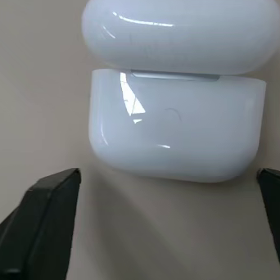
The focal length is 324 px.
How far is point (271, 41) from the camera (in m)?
0.074
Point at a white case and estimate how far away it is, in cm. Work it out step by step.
Position in the image: (175, 123)
Edge pixels: (92, 81), (265, 85)
Size in pixels = √((265 − 92)² + (85 − 81)²) = 173 px
Physical size ≈ 4.7 cm
Depth = focal length × physical size ÷ size in pixels = 324 × 4.7 ÷ 173 = 8.8 cm
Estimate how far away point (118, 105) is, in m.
0.089
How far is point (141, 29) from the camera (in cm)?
7.7
